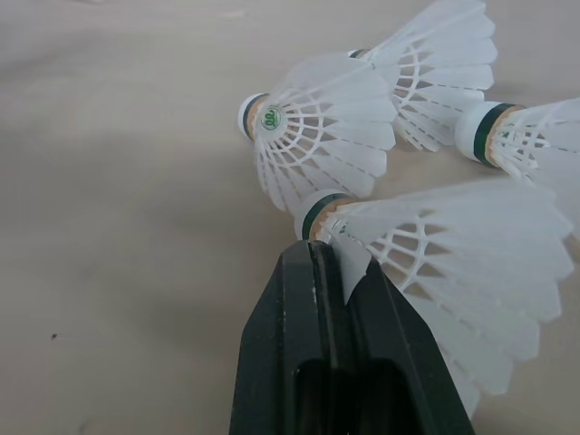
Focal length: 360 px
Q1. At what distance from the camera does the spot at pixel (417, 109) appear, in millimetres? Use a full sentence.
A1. The distance from the camera to the spot at pixel (417, 109) is 174 millimetres.

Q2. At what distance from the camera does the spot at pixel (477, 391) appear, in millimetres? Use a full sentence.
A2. The distance from the camera to the spot at pixel (477, 391) is 89 millimetres.

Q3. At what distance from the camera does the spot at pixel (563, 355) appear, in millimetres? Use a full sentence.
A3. The distance from the camera to the spot at pixel (563, 355) is 89 millimetres.

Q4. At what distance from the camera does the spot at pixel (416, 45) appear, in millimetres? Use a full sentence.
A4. The distance from the camera to the spot at pixel (416, 45) is 168 millimetres.

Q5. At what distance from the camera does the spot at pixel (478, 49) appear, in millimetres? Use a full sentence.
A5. The distance from the camera to the spot at pixel (478, 49) is 161 millimetres.

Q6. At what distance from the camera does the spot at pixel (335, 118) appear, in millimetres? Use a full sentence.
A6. The distance from the camera to the spot at pixel (335, 118) is 159 millimetres.

